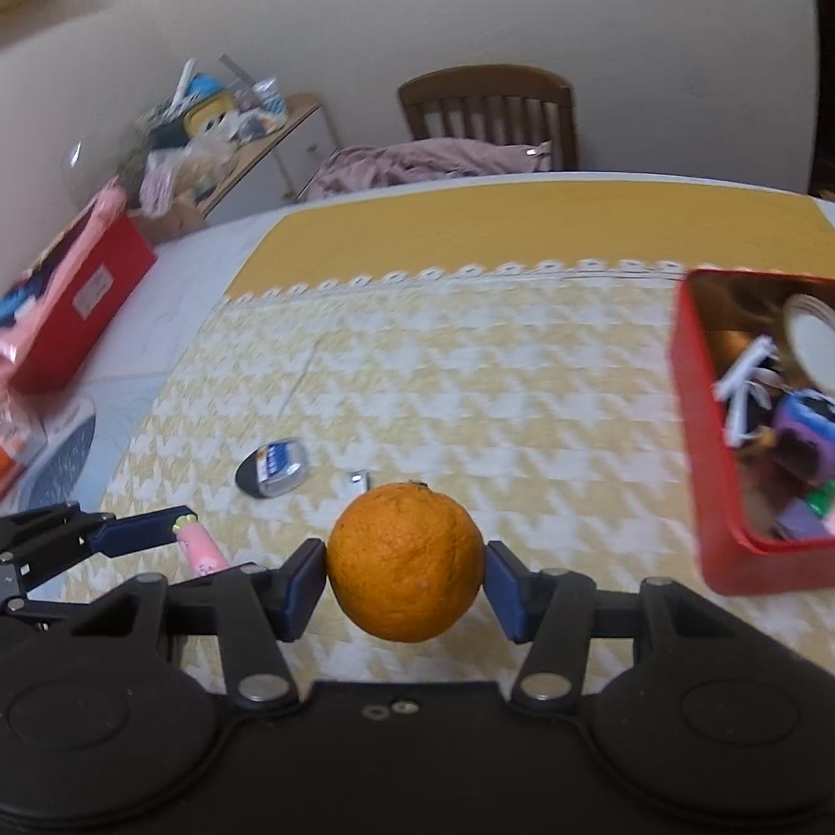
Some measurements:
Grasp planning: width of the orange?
The real-world width of the orange is close to 1.8 inches.

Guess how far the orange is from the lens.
The z-distance from the camera to the orange is 4.8 inches.

